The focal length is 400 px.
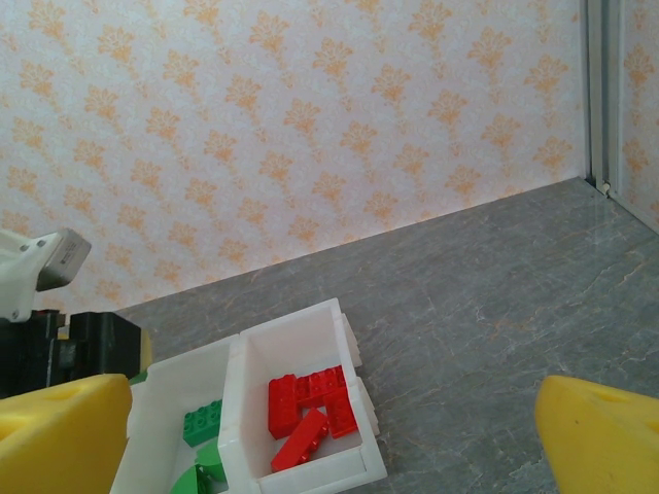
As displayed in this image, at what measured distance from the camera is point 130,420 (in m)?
0.404

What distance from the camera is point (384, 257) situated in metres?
0.626

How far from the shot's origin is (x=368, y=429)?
336mm

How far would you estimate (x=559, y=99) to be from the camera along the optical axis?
0.595 m

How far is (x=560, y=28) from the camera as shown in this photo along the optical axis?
54.7 centimetres

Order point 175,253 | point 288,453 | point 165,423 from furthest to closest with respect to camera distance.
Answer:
point 175,253 → point 165,423 → point 288,453

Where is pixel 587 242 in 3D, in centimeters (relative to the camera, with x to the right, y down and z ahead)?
(31.9, -0.2, 50.2)

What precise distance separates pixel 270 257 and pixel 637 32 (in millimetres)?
626

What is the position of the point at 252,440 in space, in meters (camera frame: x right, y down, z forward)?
(-0.074, 0.180, 0.364)

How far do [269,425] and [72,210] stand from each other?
0.562 m

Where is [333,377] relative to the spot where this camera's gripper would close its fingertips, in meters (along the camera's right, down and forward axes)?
(-0.001, 0.109, 0.342)

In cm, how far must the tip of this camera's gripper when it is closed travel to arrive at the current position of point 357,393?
26.8

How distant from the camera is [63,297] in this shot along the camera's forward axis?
819 mm

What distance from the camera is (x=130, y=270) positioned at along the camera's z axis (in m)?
0.778

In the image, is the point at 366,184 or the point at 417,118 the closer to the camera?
the point at 417,118

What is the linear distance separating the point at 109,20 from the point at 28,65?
15.1 cm

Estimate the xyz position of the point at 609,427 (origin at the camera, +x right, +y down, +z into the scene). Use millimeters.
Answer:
(49, 33, 71)

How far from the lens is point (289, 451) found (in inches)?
14.37

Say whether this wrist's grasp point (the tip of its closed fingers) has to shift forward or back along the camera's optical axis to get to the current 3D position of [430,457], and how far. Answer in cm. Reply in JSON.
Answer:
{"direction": "forward", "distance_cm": 25.9}

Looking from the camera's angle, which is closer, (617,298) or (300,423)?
(300,423)

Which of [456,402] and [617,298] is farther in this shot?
[617,298]

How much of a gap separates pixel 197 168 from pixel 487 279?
0.482 meters

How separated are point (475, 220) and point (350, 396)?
1.265 feet

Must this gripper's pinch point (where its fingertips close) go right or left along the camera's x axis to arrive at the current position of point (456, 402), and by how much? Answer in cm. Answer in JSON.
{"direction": "right", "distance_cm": 11.8}

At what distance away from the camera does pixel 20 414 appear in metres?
0.071

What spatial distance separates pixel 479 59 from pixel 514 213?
230 millimetres

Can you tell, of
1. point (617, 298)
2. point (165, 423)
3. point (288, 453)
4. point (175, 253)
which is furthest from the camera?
point (175, 253)
